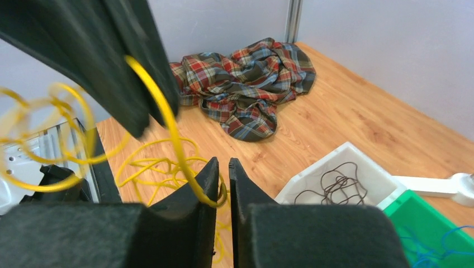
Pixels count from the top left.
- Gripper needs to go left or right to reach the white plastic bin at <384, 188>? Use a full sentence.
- The side of the gripper that the white plastic bin at <384, 188> is on is the right.
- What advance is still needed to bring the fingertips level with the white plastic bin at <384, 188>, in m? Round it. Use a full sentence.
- The approach depth from the fingertips to the white plastic bin at <384, 188> is about 0.11 meters.
